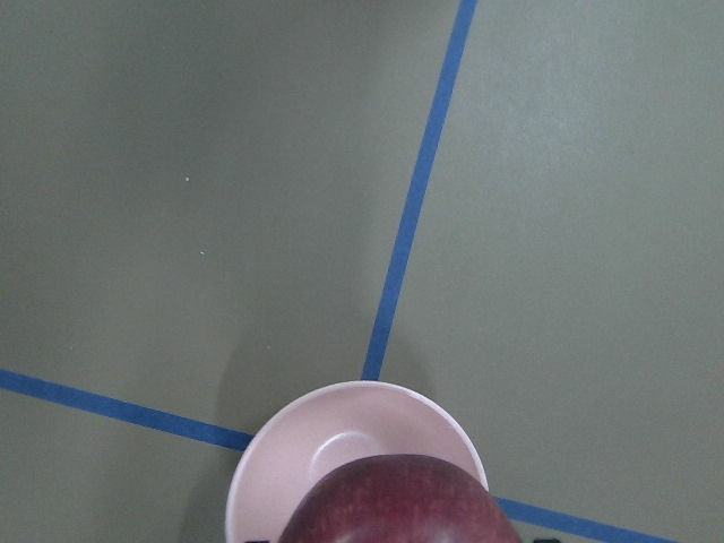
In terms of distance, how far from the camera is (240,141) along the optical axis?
307 mm

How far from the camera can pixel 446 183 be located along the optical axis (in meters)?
0.316

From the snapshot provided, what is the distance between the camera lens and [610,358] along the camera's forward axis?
316 mm

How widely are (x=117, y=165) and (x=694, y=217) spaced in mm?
350

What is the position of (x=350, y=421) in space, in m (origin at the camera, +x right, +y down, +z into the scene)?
(-0.006, 0.079, 0.280)

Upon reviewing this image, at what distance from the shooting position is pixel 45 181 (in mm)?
296

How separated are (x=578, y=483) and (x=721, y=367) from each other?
0.116 metres

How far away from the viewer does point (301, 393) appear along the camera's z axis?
0.300 metres

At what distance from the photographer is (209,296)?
0.980 feet

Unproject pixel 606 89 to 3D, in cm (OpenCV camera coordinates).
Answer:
(15.4, -11.6, 33.0)

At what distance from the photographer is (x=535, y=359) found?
1.024ft

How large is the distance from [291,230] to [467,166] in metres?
0.113

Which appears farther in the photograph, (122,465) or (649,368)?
(649,368)

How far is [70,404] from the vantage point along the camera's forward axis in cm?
28.7

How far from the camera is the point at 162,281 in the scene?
0.975 feet

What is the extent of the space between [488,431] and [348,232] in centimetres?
14.2

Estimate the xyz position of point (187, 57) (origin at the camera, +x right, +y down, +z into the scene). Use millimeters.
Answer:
(-103, -127, 308)

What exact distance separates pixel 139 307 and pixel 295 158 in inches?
4.83

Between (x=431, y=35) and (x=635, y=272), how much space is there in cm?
19.1

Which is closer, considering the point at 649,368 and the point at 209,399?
the point at 209,399

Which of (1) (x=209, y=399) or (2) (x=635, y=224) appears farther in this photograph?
(2) (x=635, y=224)
